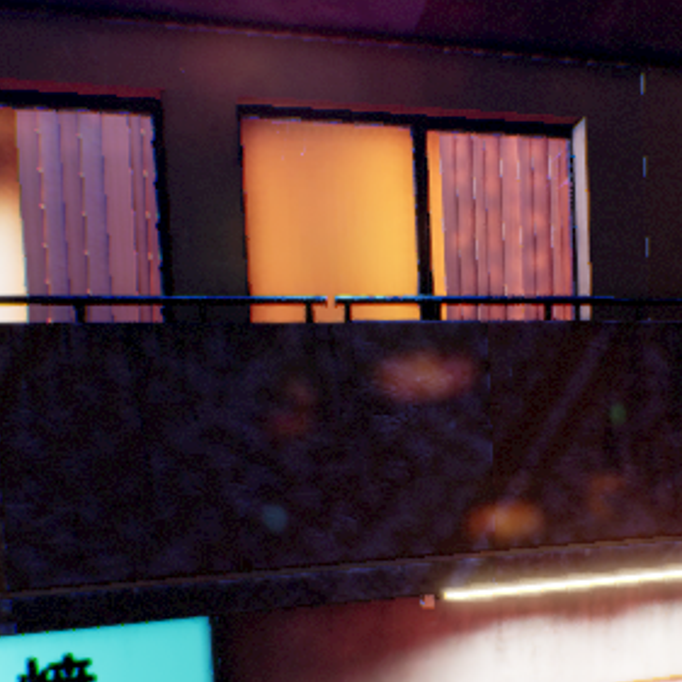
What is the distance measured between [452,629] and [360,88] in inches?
130

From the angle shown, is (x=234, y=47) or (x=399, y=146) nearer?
(x=234, y=47)

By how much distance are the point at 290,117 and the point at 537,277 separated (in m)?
1.87

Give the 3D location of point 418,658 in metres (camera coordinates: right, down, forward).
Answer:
(0.46, 1.88, 4.36)

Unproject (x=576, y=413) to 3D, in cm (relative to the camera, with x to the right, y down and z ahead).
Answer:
(111, 34, 350)

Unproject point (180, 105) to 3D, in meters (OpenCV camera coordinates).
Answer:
(-0.85, -1.29, 4.86)

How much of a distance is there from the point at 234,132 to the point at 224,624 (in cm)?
281

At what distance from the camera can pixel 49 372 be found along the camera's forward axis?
3319 millimetres

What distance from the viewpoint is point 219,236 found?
479 cm

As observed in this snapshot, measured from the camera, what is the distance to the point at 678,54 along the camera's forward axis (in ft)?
16.7

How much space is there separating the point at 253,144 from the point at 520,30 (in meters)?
1.79

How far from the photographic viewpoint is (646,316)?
500cm

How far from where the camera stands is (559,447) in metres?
3.48

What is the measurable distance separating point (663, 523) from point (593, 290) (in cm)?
192

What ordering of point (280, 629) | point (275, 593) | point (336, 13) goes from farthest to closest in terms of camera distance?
point (336, 13), point (280, 629), point (275, 593)

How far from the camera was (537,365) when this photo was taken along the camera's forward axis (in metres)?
3.51

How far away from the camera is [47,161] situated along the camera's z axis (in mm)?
5072

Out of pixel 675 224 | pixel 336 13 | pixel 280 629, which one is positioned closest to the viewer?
pixel 280 629

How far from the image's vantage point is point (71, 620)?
3230mm

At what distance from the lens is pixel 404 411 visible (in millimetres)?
3429

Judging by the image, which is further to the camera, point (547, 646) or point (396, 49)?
point (396, 49)

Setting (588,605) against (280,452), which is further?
(588,605)

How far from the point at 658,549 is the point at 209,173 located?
10.7 feet
